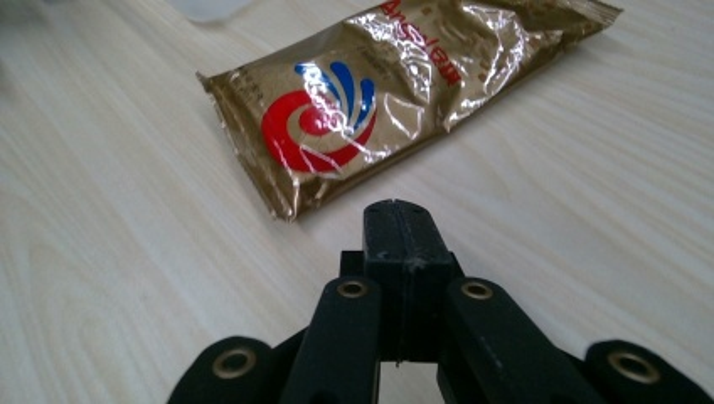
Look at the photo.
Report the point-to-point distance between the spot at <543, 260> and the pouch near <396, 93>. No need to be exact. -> ~10 cm
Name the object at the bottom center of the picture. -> A black gripper
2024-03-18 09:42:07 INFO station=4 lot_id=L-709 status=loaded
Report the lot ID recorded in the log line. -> L-709
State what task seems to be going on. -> The gripper seems to be approaching an item on the table, perhaps to pick it up.
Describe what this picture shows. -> A black robotic gripper is in front of a shiny gold packet with a red and blue swirl logo, lying on a light wood-grain surface.
